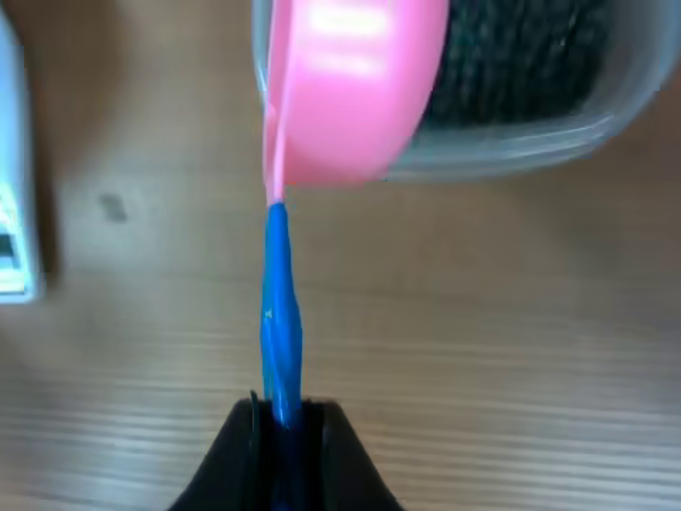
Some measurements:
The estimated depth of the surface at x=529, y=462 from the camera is 27.1 cm.
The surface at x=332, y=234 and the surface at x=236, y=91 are 10.4 cm apart.
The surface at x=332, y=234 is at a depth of 27.2 cm.
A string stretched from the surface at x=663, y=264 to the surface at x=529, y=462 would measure 12.8 cm.
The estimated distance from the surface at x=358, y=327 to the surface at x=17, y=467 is 27.0 cm.
